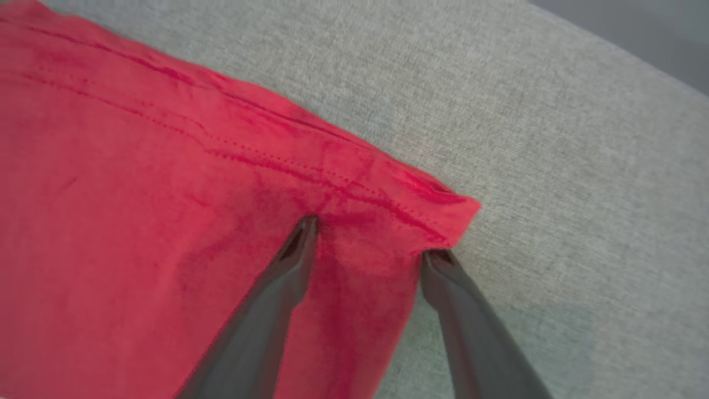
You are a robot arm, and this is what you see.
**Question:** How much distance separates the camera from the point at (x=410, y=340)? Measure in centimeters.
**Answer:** 9.1

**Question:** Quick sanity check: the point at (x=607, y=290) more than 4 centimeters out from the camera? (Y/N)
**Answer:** Y

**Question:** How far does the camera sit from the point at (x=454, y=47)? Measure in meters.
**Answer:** 0.094

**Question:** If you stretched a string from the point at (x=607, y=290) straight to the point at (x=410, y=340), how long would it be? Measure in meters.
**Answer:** 0.068

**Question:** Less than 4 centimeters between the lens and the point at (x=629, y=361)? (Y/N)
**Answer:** N

